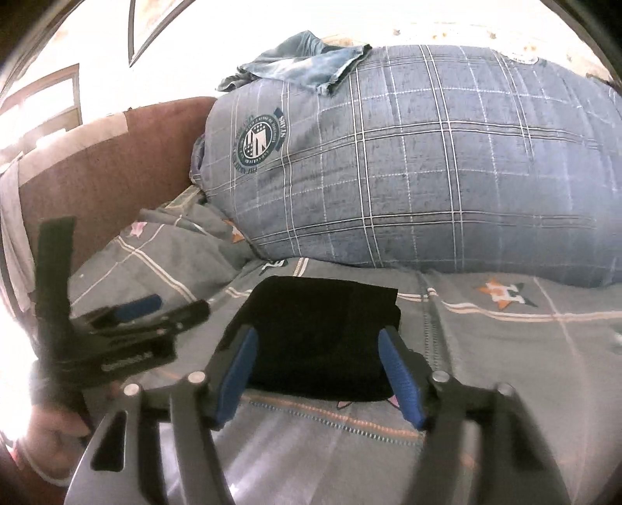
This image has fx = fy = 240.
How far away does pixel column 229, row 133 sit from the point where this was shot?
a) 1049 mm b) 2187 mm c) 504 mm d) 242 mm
c
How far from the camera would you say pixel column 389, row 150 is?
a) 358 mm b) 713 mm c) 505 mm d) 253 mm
a
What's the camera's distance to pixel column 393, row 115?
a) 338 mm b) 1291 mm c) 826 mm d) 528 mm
a
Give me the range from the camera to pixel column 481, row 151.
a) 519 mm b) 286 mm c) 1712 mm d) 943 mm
b
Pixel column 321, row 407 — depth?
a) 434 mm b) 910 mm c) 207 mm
c
